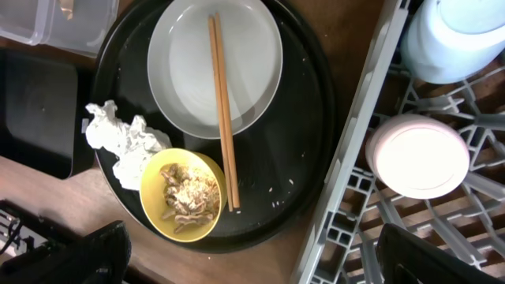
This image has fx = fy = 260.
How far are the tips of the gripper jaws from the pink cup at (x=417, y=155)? About 14.7 cm
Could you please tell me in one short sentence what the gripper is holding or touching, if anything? The gripper doesn't appear to be holding anything.
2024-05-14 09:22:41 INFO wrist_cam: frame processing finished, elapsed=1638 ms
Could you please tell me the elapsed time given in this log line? 1638 ms
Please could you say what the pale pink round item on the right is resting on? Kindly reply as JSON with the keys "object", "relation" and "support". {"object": "pale pink round item", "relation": "on", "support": "rack"}
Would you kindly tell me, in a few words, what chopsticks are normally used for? Picking up and eating food
